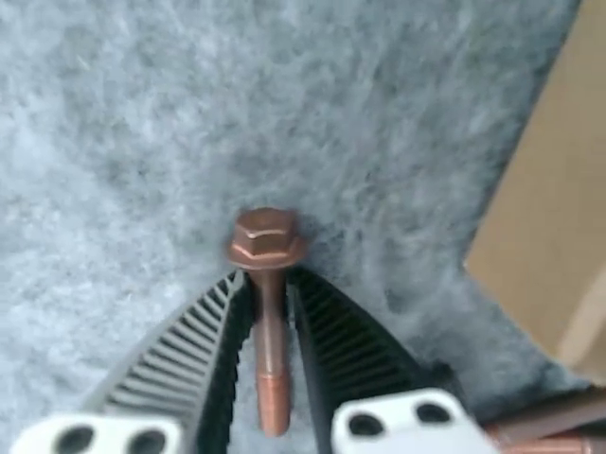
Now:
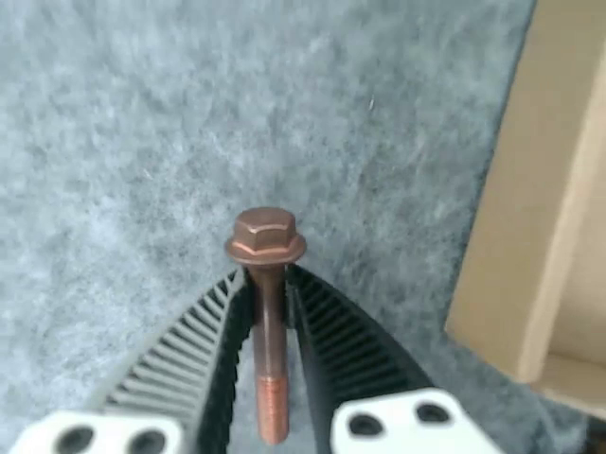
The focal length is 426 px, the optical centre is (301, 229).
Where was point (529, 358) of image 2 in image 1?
[566, 336]
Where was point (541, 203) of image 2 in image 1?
out of view
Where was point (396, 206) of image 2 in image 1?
[417, 114]
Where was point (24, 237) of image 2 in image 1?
out of view
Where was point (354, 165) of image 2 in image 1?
[366, 56]
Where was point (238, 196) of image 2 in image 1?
[211, 99]
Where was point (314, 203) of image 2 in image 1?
[311, 110]
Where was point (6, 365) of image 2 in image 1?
out of view
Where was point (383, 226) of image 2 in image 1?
[398, 140]
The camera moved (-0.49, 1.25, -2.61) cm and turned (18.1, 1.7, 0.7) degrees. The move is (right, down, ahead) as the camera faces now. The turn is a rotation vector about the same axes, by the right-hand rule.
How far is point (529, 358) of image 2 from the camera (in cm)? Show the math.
Match in image 1: (566, 336)
Lens distortion: small
Corrected for the turn = (566, 336) rotated by (-18.1, -1.7, -0.7) degrees = (587, 489)
Disparity in y = 489 - 358 = 131 px
Pixels from centre = 489 - 229 = 260 px
Depth = (focal length · move down - pixels from centre · move ahead) / disparity = (426 · 1.25 - 260 · (-2.61)) / 131 = (532.5 - (-678.6)) / 131 = 1211.1 / 131 = 9.2 cm
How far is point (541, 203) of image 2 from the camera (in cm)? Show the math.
Match in image 1: out of view, so can't triangulate
Depth by eye ≈ 10.0 cm
